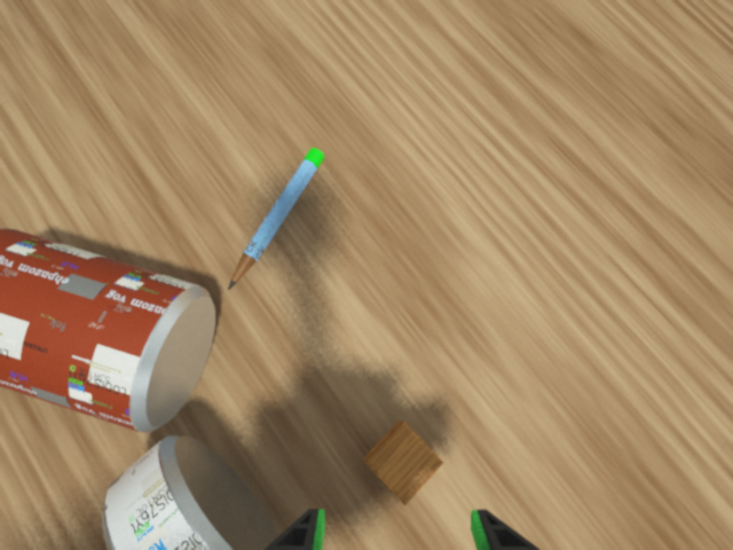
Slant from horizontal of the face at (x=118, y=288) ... 35 degrees
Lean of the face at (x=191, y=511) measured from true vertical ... 45 degrees
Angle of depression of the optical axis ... 74 degrees
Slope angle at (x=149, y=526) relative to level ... 19 degrees
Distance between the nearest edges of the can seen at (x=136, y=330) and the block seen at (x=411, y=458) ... 100 mm
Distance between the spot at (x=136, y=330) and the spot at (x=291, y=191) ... 128 mm
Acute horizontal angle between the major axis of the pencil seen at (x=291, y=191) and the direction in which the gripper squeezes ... 62 degrees
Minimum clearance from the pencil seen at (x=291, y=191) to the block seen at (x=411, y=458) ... 122 mm
